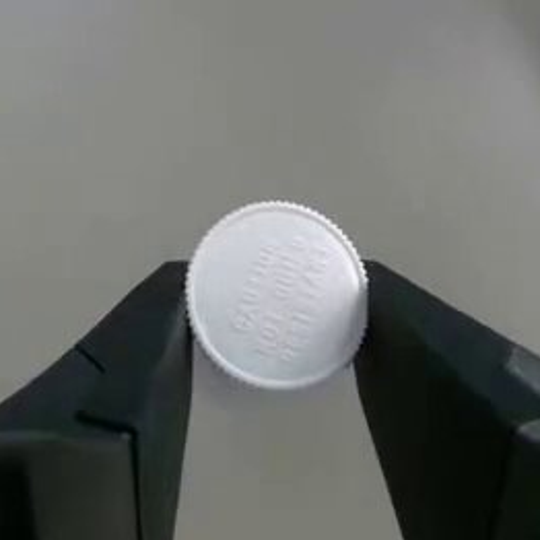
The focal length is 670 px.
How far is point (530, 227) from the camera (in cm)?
19.3
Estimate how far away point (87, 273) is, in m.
0.191
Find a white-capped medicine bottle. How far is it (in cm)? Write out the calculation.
Pixel: (277, 291)
Edge pixels: (277, 200), (277, 388)
Size in pixels = 388 - 200 = 188 px
Physical size ≈ 2.6 cm
Distance = focal length × physical size / size in pixels = 670 × 2.6 / 188 = 9.3 cm
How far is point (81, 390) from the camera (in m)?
0.065
